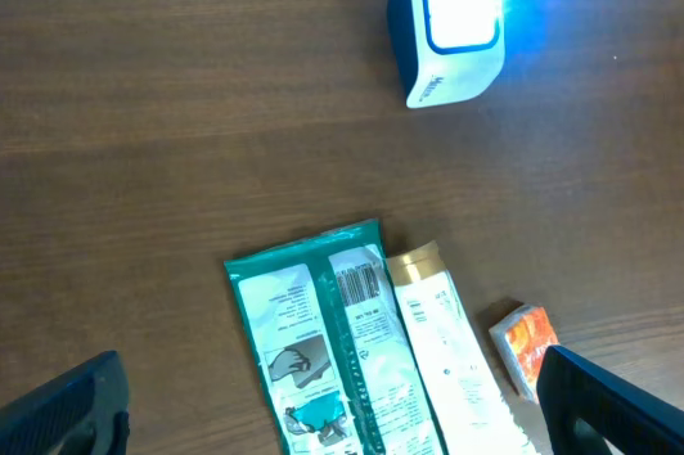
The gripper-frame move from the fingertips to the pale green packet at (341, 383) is 0 inches to the right, 8 inches down and 7 inches forward.
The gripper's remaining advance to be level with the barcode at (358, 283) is 9 inches.
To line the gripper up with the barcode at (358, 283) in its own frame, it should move 1 inch to the right and 5 inches down.
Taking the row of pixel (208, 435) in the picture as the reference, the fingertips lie above it.
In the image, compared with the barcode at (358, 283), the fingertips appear lower.
